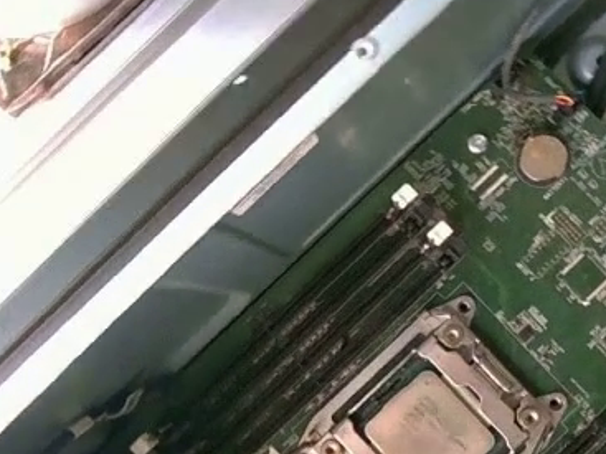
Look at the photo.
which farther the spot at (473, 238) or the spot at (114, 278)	spot at (473, 238)
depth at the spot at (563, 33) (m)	0.290
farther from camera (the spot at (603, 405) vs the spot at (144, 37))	spot at (144, 37)
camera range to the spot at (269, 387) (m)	0.277
